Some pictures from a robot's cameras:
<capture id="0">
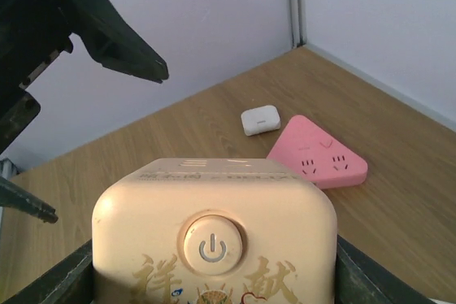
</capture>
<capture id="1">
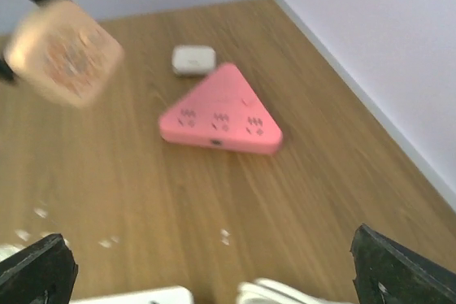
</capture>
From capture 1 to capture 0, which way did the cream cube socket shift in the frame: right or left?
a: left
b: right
b: right
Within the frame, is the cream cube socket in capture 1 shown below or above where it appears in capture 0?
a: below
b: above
b: above
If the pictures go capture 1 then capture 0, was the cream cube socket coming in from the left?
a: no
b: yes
b: yes
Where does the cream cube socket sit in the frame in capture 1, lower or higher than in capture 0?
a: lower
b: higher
b: higher
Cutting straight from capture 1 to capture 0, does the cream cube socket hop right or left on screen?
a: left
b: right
b: right
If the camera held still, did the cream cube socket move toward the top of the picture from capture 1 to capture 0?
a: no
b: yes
a: no
